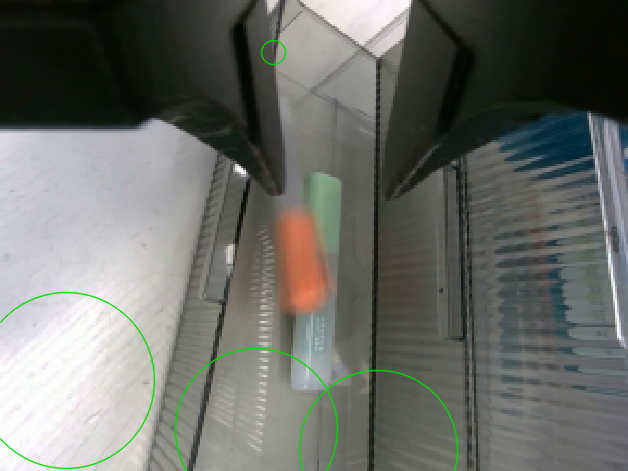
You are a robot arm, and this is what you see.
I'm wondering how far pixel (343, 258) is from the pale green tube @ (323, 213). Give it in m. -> roughly 0.030 meters
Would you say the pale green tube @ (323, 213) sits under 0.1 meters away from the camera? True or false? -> false
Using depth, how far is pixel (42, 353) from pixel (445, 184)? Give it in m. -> 0.184 meters or so.
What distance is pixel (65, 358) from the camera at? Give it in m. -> Its depth is about 0.156 meters.
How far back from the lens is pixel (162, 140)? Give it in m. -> It's 0.195 meters away.
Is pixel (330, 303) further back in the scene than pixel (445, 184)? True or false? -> true
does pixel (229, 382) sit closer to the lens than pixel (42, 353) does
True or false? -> false
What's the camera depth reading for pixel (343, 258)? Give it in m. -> It's about 0.227 meters away.
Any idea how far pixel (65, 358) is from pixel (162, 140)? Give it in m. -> Roughly 0.108 meters in a straight line.
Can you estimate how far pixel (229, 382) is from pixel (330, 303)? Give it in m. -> My estimate is 0.066 meters.
